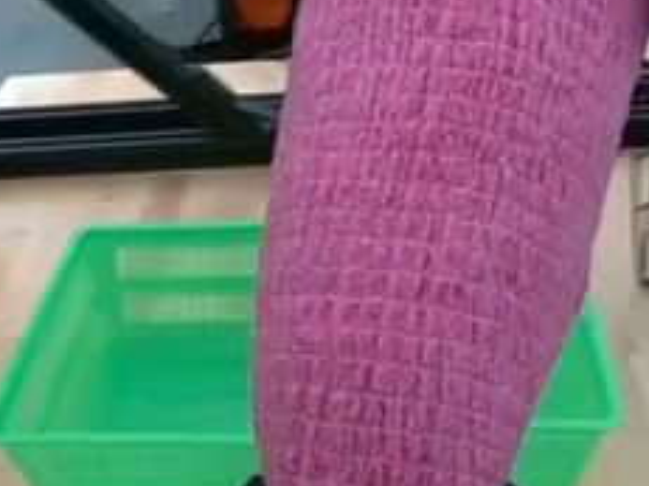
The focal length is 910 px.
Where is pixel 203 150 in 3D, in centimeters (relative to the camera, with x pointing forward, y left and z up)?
(59.7, 7.9, 5.9)

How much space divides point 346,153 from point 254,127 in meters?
0.52

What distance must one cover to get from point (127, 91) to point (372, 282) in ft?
2.12

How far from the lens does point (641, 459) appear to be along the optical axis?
0.37m

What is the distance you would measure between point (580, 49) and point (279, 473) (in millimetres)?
46

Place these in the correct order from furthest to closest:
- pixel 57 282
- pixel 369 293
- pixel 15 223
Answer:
pixel 15 223 > pixel 57 282 > pixel 369 293

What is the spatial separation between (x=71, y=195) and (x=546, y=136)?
0.53m

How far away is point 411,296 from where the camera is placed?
0.261 ft

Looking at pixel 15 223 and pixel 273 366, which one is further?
pixel 15 223

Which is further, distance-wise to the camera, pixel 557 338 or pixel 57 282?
pixel 57 282

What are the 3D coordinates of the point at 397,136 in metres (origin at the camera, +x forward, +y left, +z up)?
(0.081, -0.006, 0.009)

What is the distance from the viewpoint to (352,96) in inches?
3.27

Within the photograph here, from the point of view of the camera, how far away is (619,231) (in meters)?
0.51

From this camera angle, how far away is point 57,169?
1.979 ft

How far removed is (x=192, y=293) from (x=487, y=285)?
1.221 feet

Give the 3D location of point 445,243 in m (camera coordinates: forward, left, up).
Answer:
(0.080, -0.010, 0.000)

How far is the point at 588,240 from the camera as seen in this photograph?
8.9 cm

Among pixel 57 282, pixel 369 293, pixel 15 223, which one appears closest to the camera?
pixel 369 293

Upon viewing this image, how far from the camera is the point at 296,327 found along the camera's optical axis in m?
0.08

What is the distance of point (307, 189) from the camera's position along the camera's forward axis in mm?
85

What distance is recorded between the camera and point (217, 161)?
59.9 cm
